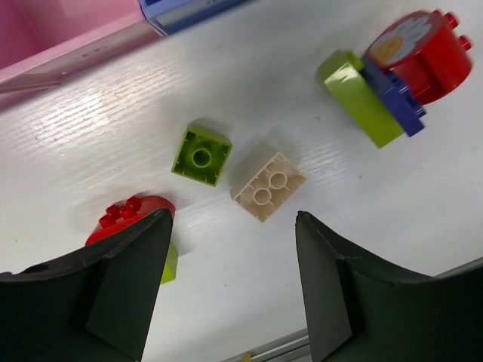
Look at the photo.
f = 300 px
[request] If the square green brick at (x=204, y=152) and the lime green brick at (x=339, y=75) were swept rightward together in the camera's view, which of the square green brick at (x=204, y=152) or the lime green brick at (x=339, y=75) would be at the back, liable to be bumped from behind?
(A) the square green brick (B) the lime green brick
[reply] (A) the square green brick
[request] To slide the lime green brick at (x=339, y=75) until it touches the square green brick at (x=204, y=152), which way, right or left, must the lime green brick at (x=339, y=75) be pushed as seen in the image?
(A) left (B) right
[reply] (A) left
